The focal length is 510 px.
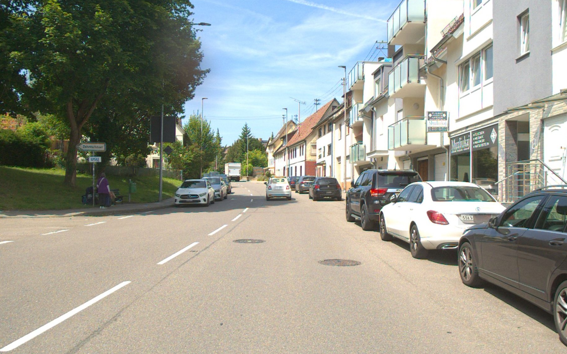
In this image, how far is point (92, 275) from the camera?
7.98 m

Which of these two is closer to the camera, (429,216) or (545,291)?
(545,291)

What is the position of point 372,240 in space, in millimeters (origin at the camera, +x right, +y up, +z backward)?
(2242, -1535, -12840)

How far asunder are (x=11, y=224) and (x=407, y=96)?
62.7 feet

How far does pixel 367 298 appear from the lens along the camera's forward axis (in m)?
6.66

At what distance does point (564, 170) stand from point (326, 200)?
20887 mm

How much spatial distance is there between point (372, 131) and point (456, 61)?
16.3 metres

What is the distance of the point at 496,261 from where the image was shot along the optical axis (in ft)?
21.2

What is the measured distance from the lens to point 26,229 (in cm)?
1557

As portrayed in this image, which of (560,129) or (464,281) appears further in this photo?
(560,129)

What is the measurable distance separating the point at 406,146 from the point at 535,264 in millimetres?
19135

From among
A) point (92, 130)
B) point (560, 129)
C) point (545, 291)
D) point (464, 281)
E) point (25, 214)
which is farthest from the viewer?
point (92, 130)

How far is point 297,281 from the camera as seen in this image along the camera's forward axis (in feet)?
24.7

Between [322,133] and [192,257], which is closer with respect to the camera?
[192,257]

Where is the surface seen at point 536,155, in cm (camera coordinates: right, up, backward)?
(677, 55, -1359)

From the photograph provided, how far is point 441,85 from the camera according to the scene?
2335cm

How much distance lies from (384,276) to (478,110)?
11.3 m

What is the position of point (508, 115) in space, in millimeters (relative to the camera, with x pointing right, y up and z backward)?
(6763, 1765, -15247)

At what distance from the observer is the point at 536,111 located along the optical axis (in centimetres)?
1351

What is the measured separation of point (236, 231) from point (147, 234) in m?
2.56

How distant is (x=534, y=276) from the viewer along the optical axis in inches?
218

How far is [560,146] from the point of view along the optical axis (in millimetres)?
12619

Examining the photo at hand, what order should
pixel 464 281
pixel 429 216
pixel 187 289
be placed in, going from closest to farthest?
pixel 187 289
pixel 464 281
pixel 429 216
